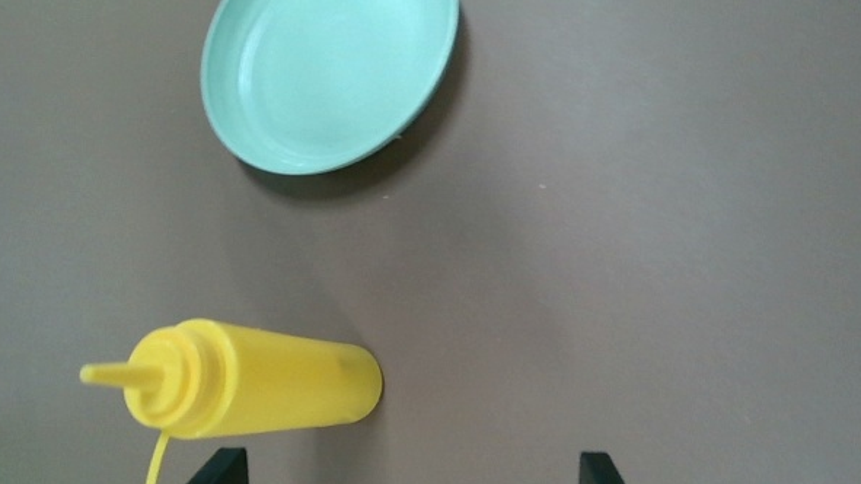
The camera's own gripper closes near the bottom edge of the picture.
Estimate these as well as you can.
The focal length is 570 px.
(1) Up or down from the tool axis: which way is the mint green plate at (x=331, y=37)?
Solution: Up
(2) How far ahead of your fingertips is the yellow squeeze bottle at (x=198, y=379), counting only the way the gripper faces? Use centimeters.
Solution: ~4.8 centimeters
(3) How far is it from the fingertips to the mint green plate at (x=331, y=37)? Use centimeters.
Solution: ~33.6 centimeters
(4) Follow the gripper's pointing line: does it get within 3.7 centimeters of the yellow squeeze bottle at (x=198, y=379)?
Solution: No
